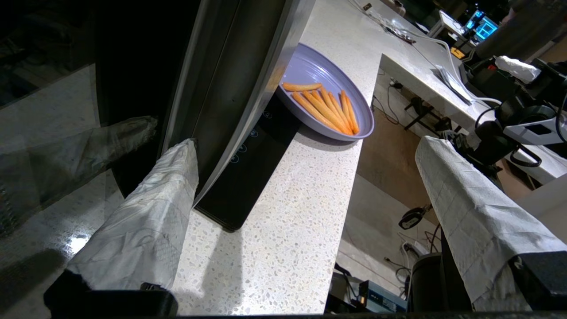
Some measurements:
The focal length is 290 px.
### Which is closer to the camera if you compare point [487, 131] and point [488, 188]?
a: point [488, 188]
b: point [487, 131]
a

### Which is closer to the camera if you compare point [228, 225] and point [324, 110]?
a: point [324, 110]
b: point [228, 225]
b

### Which is closer to the camera if you compare point [260, 186] and point [236, 249]?
a: point [236, 249]
b: point [260, 186]
a

### Find the distance between point [477, 186] and the camera.
a: 85 mm
b: 170 mm
a

